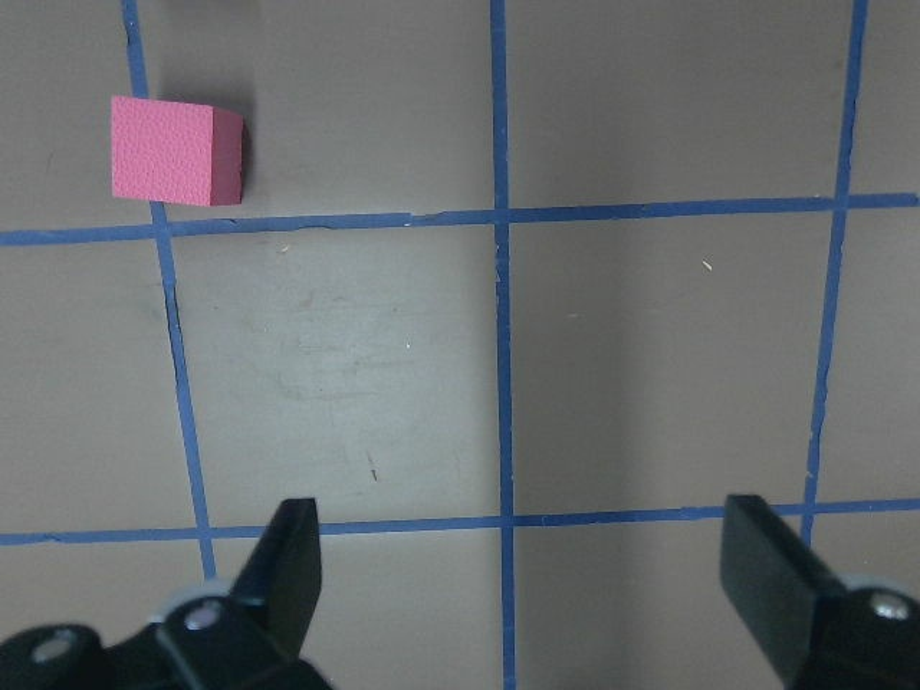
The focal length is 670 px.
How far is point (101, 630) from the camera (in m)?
0.558
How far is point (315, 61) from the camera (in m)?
0.451
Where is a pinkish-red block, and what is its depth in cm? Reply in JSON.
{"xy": [177, 151], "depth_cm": 40.5}
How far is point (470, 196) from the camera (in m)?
0.475
